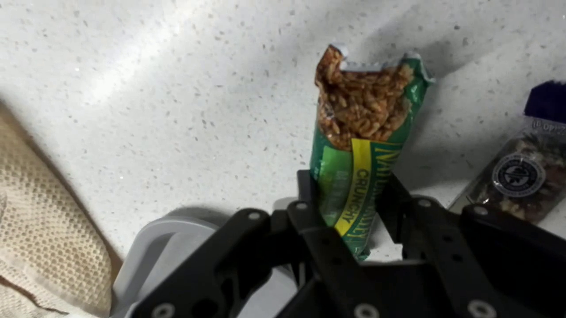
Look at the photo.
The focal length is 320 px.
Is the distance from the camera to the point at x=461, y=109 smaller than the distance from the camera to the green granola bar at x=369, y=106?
no
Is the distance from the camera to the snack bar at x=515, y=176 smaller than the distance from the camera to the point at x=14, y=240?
yes
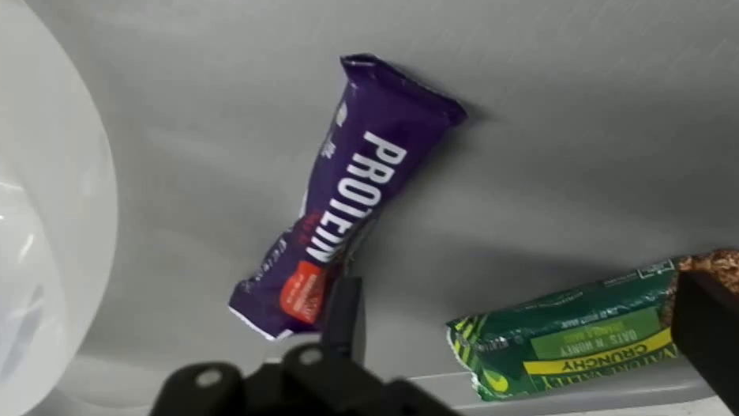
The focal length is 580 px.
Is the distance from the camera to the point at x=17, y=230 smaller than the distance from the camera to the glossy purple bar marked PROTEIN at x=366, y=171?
no
